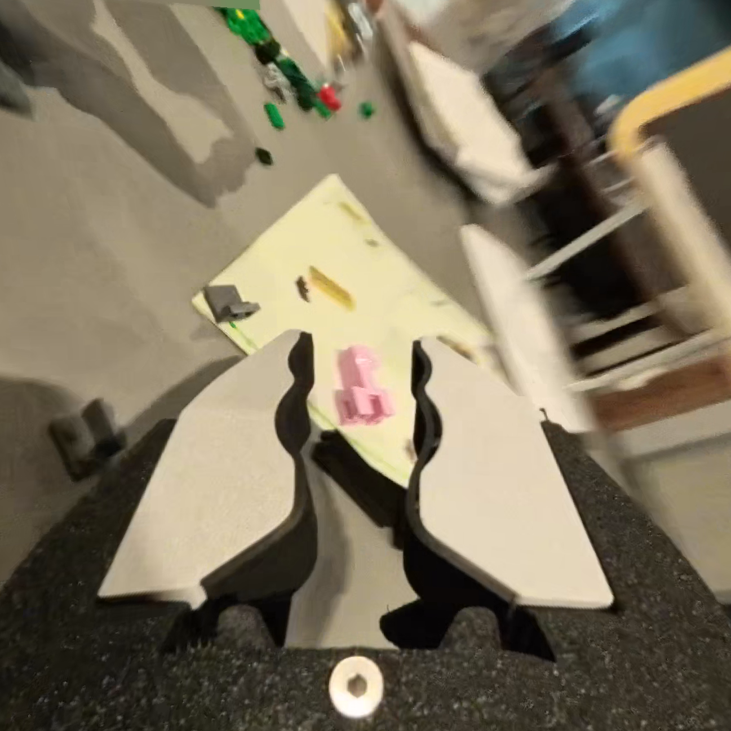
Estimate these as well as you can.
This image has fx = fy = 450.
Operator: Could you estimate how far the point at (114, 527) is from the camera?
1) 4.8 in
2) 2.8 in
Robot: 2
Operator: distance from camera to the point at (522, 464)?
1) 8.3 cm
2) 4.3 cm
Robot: 1
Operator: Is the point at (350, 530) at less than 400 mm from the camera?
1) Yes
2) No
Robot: 1
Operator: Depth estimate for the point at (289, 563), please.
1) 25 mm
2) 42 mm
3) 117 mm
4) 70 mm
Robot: 4
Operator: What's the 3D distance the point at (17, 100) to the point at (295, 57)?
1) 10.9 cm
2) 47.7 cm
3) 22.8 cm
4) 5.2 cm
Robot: 1
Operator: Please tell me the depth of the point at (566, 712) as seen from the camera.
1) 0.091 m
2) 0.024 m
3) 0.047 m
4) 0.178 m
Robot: 3
